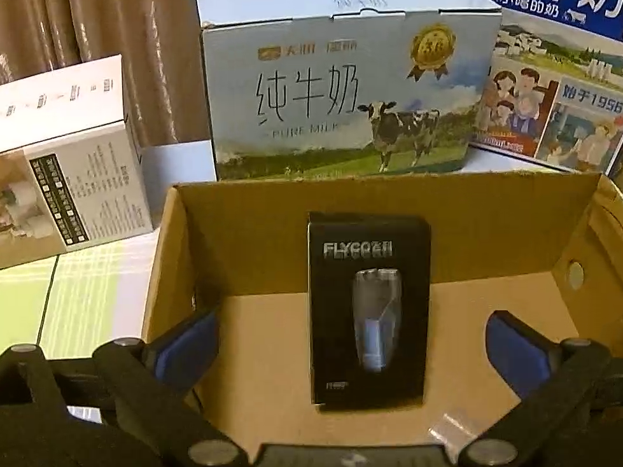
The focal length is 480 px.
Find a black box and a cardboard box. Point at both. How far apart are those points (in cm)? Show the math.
Black box: at (366, 264), depth ≈ 30.2 cm
Cardboard box: at (41, 175), depth ≈ 33.6 cm
Difference in the image plane ≈ 27.7 cm
Depth difference = 33.6 − 30.2 = 3.4 cm
Straight-line distance = √(difference in the image plane² + depth difference²) = √(27.7² + 3.4²) = 27.9 cm
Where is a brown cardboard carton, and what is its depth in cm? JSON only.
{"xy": [550, 249], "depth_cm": 40.2}
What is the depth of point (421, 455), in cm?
6.0
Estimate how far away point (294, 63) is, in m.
0.369
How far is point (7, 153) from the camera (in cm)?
31.0
